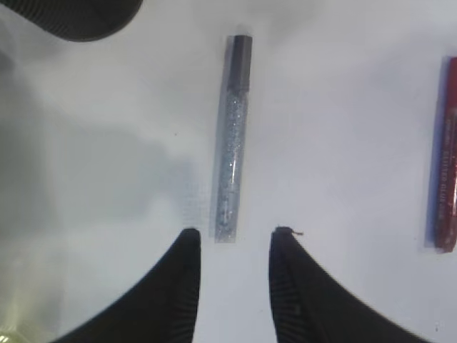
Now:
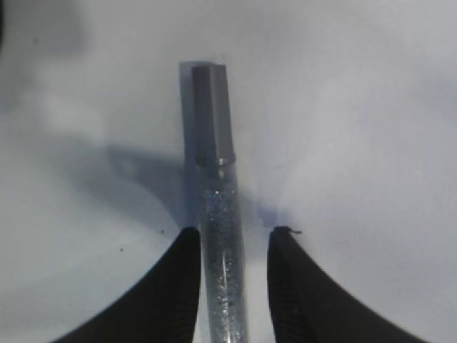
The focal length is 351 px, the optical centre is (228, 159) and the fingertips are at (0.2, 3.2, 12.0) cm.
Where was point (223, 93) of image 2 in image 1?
[249, 52]
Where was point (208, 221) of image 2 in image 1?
[229, 120]
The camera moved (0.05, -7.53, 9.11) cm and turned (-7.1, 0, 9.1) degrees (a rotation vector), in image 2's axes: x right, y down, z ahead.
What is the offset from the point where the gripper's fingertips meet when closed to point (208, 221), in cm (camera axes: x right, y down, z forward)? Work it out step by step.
Same point in image 1: (229, 120)
Lens distortion: small
With the camera's turn undone = (229, 120) rotated by (7.1, 0, -9.1) degrees = (219, 76)
Parallax in y = 76 - 221 = -145 px
Pixels from centre = 76 - 159 = -83 px
Depth = (focal length × move down - pixels from centre × move ahead) / parallax = (351 × (-7.53) - (-83) × 9.11) / (-145) = (-2643.03 - (-756.13)) / (-145) = -1886.9 / (-145) = 13.0 cm
Right of the camera = (x - centre x) × depth / focal length = (208 - 228) × 13.0 / 351 = -0.7 cm
Down from the camera = (y - centre y) × depth / focal length = (221 - 159) × 13.0 / 351 = 2.3 cm
From the fingertips = (right, down, depth) - fingertips = (-0.7, 2.3, 13.0) - (0.2, 3.2, 12.0) = (-0.9, -0.9, 1.0) cm
Between the fingers? maybe
